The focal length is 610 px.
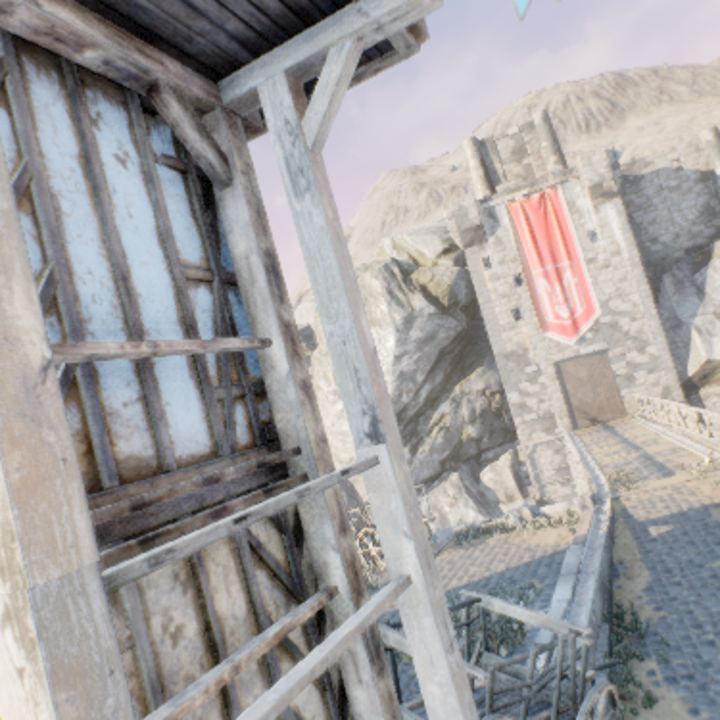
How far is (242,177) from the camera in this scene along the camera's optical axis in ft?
15.8

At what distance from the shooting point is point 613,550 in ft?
46.5

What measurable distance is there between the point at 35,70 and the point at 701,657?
11.8 meters

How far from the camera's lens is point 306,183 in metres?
4.52

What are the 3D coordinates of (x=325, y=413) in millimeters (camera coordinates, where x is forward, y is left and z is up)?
(39778, 2177, -3486)

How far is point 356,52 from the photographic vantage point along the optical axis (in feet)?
14.6

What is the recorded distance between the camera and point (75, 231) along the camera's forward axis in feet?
12.1

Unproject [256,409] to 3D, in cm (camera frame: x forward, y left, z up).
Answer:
(469, 78, -38)

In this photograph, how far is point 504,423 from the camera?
36.9 meters

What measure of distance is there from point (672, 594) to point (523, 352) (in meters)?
24.0

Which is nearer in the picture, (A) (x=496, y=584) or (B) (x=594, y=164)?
(A) (x=496, y=584)

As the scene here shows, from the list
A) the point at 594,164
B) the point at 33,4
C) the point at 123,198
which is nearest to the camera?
the point at 33,4

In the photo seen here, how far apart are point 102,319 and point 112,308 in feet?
0.40

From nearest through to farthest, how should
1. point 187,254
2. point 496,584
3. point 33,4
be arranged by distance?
point 33,4 < point 187,254 < point 496,584

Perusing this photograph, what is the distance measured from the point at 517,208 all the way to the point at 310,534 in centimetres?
3343

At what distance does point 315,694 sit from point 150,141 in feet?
13.7

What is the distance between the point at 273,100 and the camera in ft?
15.1

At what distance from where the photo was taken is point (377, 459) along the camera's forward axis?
14.2 feet

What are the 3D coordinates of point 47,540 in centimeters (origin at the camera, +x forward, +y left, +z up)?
(194, 97, -56)

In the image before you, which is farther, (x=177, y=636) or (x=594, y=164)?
(x=594, y=164)

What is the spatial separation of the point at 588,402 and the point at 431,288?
38.8ft

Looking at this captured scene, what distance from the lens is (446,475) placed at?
3662cm

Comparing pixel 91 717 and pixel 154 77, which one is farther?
pixel 154 77
